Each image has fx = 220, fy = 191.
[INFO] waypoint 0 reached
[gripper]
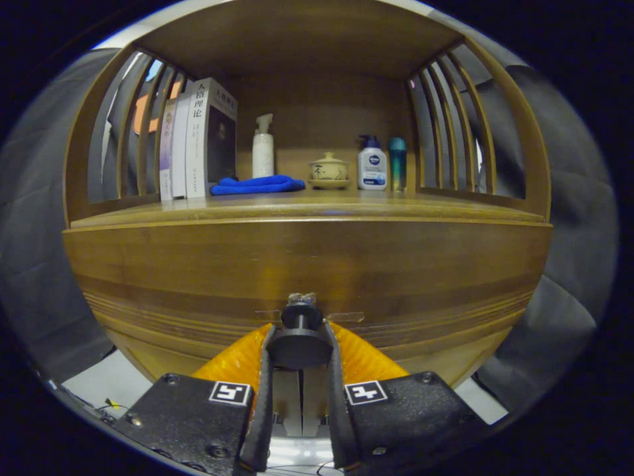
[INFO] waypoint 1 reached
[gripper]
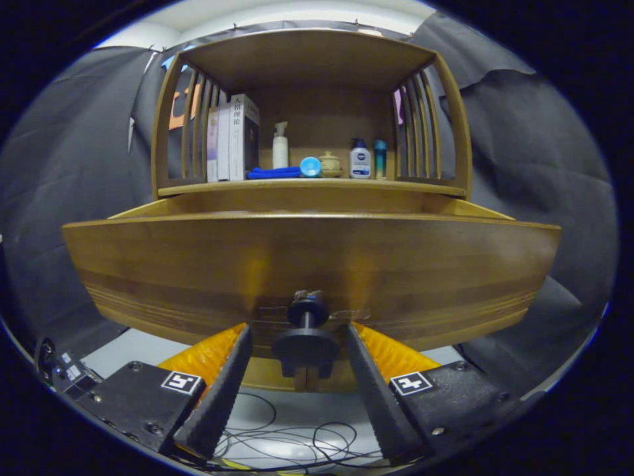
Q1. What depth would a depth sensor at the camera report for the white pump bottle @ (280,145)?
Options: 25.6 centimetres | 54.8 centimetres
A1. 54.8 centimetres

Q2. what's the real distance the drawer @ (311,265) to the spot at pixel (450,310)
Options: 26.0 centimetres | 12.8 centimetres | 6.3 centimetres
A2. 12.8 centimetres

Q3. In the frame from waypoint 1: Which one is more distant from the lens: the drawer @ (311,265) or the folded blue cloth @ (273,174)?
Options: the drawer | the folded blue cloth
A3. the folded blue cloth

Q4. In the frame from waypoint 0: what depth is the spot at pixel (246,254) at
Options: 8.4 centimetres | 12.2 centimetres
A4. 12.2 centimetres

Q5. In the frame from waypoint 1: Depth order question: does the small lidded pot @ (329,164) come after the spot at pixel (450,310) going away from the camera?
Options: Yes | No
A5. Yes

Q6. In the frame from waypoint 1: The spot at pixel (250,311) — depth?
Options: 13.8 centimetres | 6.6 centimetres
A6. 13.8 centimetres

